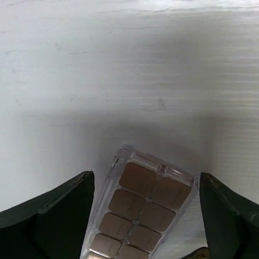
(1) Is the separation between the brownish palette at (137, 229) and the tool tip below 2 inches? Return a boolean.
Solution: True
